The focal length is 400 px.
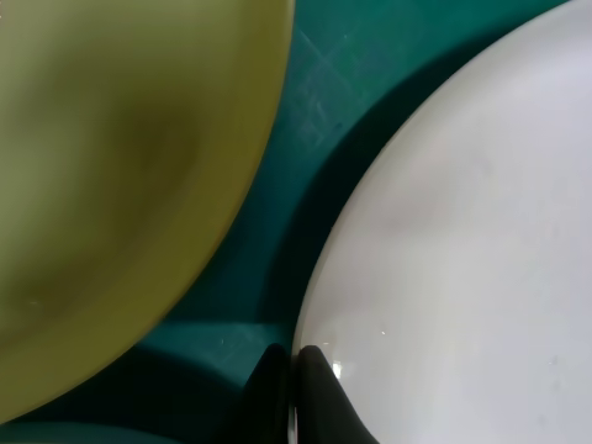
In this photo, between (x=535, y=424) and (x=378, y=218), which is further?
(x=535, y=424)

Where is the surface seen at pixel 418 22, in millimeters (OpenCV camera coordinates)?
(29, -48, 96)

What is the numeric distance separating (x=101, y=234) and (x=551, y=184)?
0.385 feet

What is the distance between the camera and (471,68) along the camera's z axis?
0.315 feet

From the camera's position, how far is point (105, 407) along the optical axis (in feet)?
0.344

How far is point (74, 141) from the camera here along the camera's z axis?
0.278 ft

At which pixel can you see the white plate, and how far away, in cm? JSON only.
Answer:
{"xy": [513, 222], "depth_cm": 11.1}

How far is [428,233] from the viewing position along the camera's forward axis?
0.106m

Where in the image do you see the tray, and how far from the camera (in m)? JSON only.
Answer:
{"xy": [265, 278], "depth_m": 0.105}

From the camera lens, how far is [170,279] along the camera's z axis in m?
0.087

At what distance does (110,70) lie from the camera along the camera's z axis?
82mm

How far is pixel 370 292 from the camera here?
4.22 inches

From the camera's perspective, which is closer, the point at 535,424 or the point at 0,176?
the point at 0,176

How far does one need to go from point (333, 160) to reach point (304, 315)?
0.040 metres

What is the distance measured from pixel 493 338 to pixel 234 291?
8.0 cm

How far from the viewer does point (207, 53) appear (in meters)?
0.084

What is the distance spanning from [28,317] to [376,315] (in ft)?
0.283

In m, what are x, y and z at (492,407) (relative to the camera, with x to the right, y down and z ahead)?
(0.063, 0.060, 0.128)

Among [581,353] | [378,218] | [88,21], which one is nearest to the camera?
[88,21]
